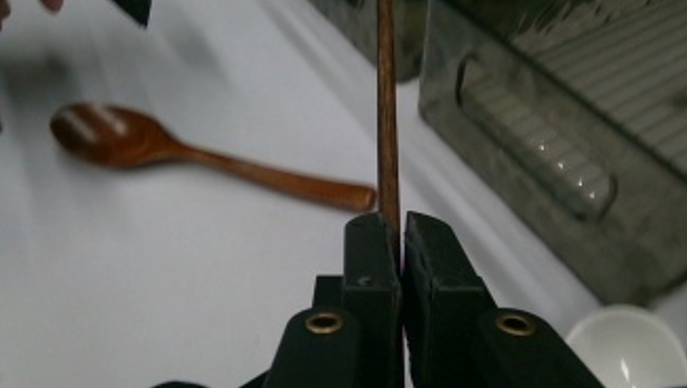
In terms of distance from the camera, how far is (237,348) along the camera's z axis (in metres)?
0.184

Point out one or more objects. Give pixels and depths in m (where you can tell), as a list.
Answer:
- chopstick [388,89]
- white spoon [626,359]: 0.156 m

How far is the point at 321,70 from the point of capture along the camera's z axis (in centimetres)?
29.0

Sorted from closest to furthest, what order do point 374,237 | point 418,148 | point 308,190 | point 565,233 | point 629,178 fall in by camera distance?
point 374,237 < point 629,178 < point 565,233 < point 308,190 < point 418,148

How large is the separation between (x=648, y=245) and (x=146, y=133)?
23.2cm

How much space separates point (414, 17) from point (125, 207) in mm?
179

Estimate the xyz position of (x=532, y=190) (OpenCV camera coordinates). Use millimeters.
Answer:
(80, -1, 193)

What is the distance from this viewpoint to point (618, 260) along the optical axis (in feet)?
0.544

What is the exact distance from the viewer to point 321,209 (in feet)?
0.735

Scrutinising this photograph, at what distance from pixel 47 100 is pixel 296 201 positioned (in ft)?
0.615

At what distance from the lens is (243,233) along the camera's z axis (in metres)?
0.219

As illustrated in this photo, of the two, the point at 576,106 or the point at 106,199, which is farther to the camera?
the point at 106,199

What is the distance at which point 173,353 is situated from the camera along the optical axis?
18.5 centimetres

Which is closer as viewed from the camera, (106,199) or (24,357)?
(24,357)

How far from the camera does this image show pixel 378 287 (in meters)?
0.072

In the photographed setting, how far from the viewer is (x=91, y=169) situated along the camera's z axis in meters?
0.253

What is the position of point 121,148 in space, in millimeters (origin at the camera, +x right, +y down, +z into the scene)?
(-116, -24, 241)

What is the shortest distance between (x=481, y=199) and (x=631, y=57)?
148 millimetres
